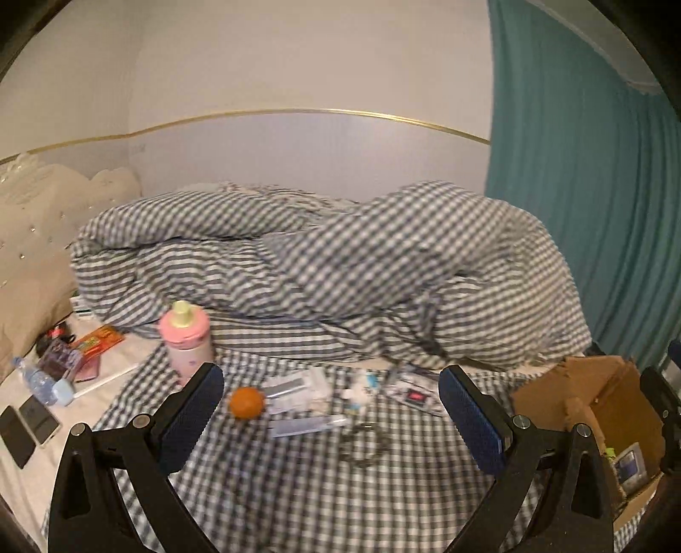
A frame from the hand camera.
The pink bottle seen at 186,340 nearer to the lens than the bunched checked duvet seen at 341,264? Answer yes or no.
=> yes
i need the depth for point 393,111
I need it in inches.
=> It's roughly 39.0 in from the lens.
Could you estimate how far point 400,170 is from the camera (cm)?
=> About 112.9 cm.
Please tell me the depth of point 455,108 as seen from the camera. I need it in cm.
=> 93.5 cm from the camera.
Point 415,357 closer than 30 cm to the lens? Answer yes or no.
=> no
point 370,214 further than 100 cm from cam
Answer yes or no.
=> no
